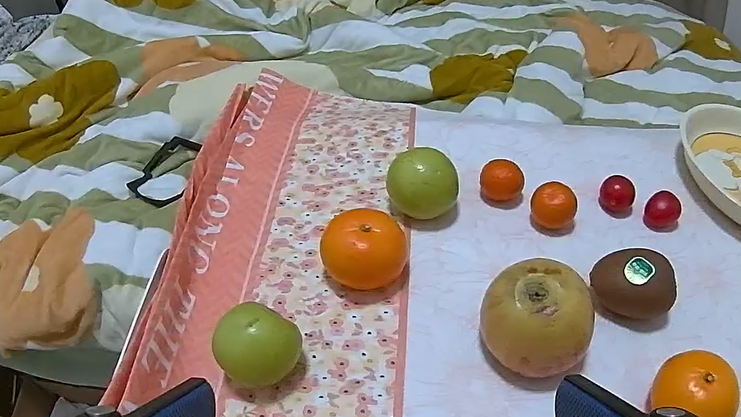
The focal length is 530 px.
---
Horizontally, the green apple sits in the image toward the left.
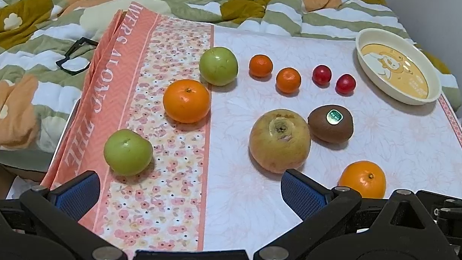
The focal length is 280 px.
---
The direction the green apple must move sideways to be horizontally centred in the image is right.
